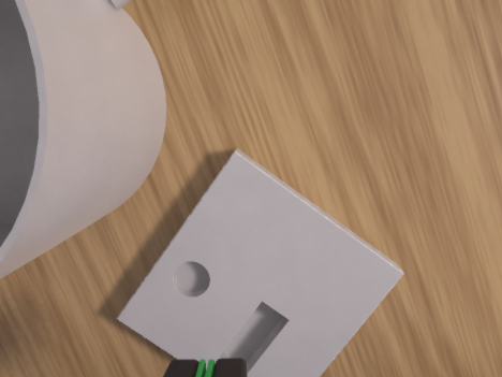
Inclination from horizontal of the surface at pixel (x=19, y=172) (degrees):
0
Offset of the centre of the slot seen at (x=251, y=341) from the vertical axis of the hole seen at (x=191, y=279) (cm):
3
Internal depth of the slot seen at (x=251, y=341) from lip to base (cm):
1
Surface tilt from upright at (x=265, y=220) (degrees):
90
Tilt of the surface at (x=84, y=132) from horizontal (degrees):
90
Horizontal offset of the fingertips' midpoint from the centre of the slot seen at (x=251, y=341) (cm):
2
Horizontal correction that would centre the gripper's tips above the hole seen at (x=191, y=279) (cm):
2
